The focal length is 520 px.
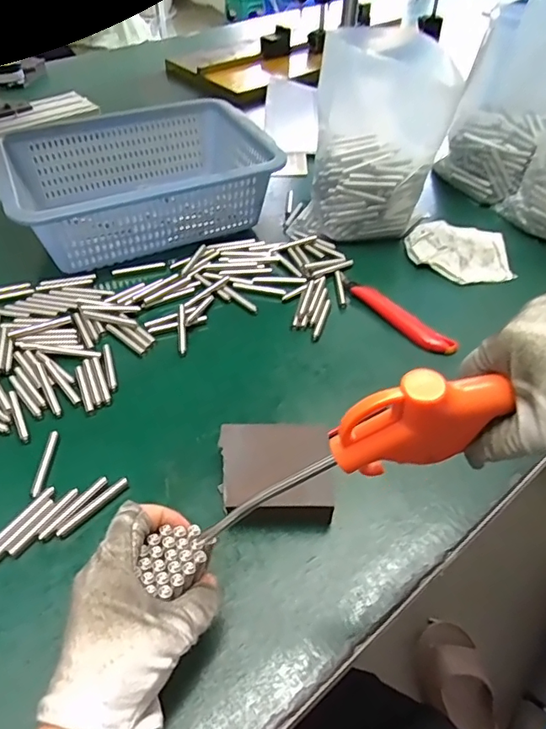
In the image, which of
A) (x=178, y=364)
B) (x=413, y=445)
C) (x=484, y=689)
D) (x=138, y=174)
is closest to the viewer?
(x=413, y=445)

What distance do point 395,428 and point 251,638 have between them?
0.173m

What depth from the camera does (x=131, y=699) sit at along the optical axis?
0.849 feet

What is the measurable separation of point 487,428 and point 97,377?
0.344 meters

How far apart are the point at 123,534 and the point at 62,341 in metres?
0.271

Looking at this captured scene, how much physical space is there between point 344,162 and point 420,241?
0.127 metres

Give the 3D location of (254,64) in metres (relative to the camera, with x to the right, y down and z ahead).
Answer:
(-0.041, -0.645, 1.127)

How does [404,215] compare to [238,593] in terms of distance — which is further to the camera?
[404,215]

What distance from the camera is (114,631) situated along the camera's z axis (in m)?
0.268

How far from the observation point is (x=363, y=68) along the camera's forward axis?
1.760 ft

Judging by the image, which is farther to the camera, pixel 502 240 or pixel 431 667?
pixel 431 667

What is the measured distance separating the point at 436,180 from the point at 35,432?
653 mm

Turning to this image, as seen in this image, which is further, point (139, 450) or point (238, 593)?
point (139, 450)

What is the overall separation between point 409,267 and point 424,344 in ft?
0.458

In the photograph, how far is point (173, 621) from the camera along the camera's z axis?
0.278 meters

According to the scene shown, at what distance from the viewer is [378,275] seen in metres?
0.608

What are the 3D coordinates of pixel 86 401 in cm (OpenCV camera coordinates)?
(-16.2, 3.2, 45.3)

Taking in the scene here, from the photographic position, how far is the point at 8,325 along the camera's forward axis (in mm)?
526

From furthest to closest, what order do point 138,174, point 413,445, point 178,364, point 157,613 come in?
point 138,174 → point 178,364 → point 157,613 → point 413,445

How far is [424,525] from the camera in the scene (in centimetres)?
37.2

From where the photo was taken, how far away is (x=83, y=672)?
0.257m

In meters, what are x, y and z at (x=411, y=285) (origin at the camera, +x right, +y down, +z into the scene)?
(0.157, -0.089, 0.591)

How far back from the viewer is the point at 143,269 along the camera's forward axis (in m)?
0.597
